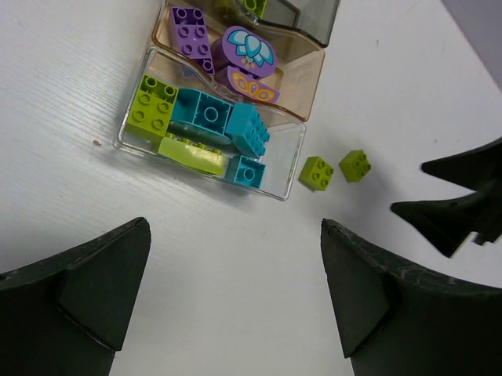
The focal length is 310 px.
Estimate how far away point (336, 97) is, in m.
0.41
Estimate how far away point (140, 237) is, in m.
0.14
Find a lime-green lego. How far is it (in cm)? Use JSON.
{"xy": [316, 174], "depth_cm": 37.2}
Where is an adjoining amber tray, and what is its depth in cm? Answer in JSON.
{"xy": [300, 56], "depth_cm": 33.9}
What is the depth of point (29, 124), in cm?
24.7
